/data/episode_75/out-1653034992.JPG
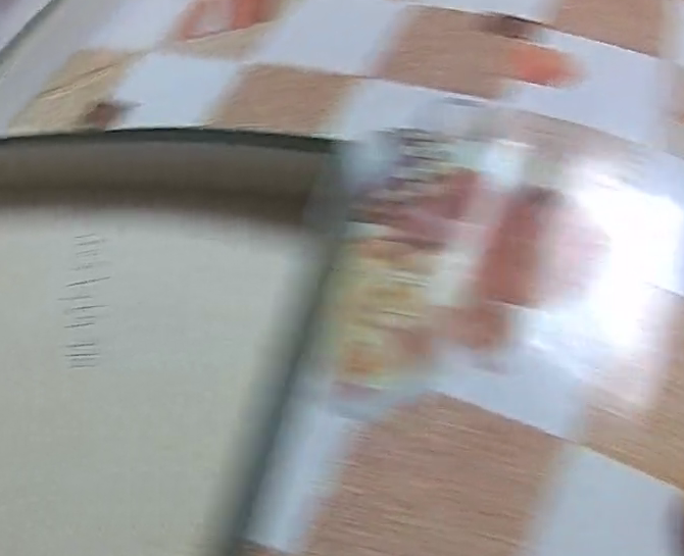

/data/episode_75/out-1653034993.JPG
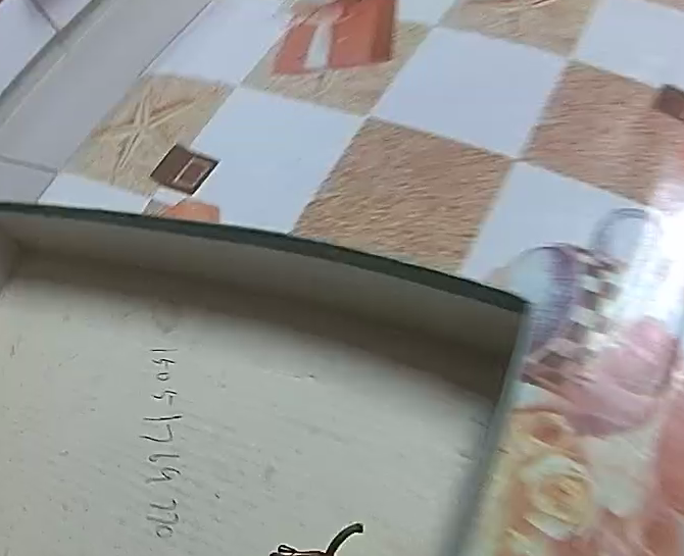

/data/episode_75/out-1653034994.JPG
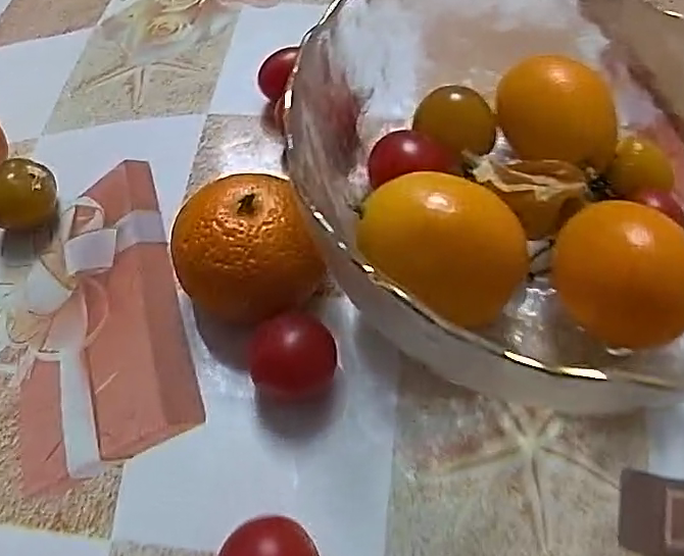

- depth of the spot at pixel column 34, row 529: 131mm
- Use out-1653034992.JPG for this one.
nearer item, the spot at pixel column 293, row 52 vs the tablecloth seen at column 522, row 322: The tablecloth seen at column 522, row 322
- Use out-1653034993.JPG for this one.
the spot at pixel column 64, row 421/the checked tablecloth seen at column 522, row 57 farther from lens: The checked tablecloth seen at column 522, row 57
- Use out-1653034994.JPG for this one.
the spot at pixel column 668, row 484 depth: 130mm
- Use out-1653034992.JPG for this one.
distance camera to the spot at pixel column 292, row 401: 196mm
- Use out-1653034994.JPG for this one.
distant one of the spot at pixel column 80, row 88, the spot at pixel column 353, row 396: The spot at pixel column 80, row 88
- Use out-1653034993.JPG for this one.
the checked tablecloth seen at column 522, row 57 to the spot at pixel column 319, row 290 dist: 145mm
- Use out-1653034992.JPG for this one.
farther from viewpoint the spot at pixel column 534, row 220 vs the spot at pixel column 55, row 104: The spot at pixel column 55, row 104
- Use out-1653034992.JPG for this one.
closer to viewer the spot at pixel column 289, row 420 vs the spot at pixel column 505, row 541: The spot at pixel column 505, row 541
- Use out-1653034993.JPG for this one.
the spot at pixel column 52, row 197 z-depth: 266mm
